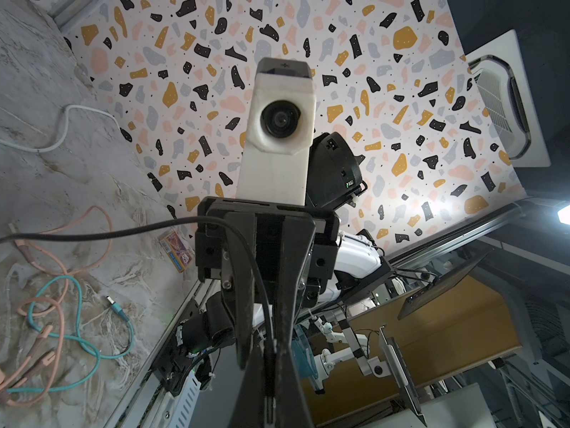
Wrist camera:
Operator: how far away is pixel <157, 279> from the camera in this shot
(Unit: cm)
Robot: It's 47.2 cm away.
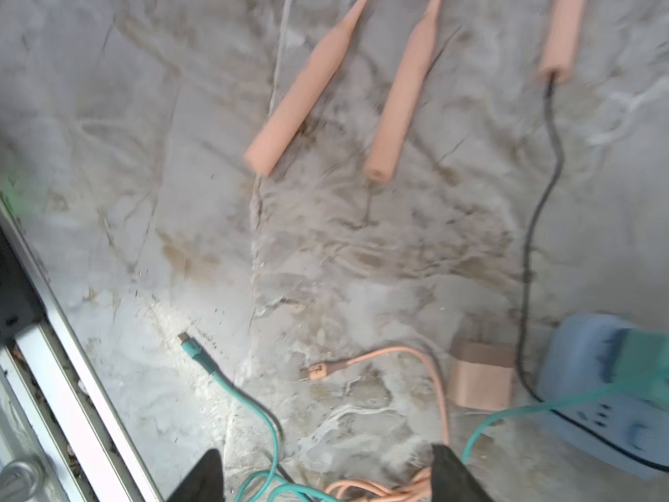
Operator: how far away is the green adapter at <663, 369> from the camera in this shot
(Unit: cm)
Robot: It's 21.3 cm away.
